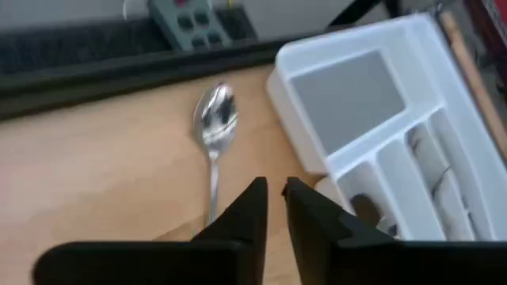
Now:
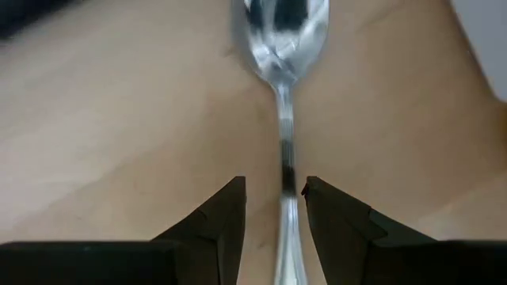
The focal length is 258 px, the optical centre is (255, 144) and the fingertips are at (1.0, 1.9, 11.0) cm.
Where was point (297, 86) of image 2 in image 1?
[221, 157]
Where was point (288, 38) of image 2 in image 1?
[219, 130]
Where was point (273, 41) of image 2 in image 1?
[212, 131]
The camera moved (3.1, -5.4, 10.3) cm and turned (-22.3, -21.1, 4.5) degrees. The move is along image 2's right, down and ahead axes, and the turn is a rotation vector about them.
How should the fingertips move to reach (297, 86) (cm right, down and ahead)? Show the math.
Match in image 1: (221, 157)
Lens distortion: small
With the camera's turn undone = (221, 157) rotated by (22.3, 21.1, -4.5) degrees = (316, 50)
Disparity in y = 50 - 86 = -36 px
Pixels from centre = 50 - 144 = -94 px
Depth = (focal length * move down - pixels from centre * move ahead) / disparity = (258 * (-5.4) - (-94) * 10.3) / (-36) = (-1393.2 - (-968.2)) / (-36) = -425 / (-36) = 11.8 cm
Right of the camera = (x - centre x) * depth / focal length = (297 - 255) * 11.8 / 258 = 1.9 cm
Down from the camera = (y - centre y) * depth / focal length = (86 - 144) * 11.8 / 258 = -2.7 cm
Offset = (right, down, depth) - fingertips = (1.9, -2.7, 11.8) - (1.0, 1.9, 11.0) = (0.9, -4.6, 0.8) cm
If I closed now, would that point be between the fingertips? no
